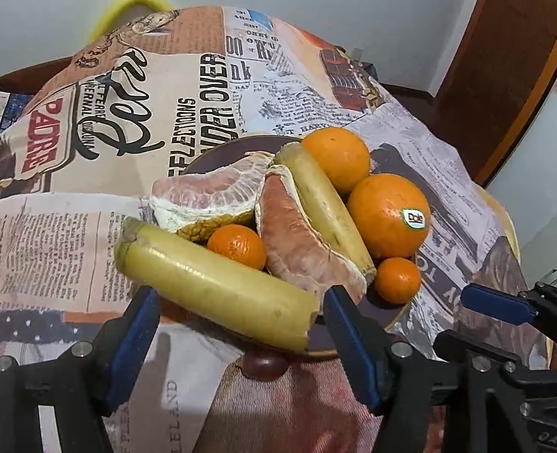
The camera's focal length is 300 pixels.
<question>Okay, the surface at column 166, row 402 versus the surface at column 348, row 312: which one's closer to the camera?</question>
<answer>The surface at column 348, row 312</answer>
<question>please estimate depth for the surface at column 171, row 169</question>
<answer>23 cm</answer>
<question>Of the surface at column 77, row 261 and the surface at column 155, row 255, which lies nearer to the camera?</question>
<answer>The surface at column 155, row 255</answer>
